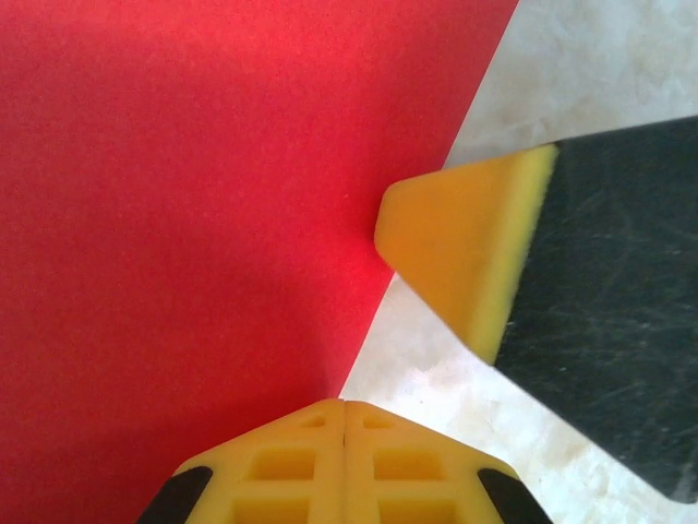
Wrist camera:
checking depth order, the surface at (533, 32) or the surface at (548, 501) nearer the camera? Return JSON.
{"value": "surface at (533, 32)"}
The surface at (474, 420) — depth, in mm? Return JSON.
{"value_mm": 138}
Along the viewing direction, how far away is the surface at (235, 257), in mm? Return JSON.
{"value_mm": 93}
From where this photo was taken, how far away is the surface at (444, 300), in mm? Return JSON.
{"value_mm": 71}
how far apart the surface at (548, 501) and the surface at (616, 84)
Measure in mm. Return JSON.
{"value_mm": 158}
Which object lies further away from the lens, the surface at (442, 389) or the surface at (616, 84)? Return JSON.
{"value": "surface at (616, 84)"}
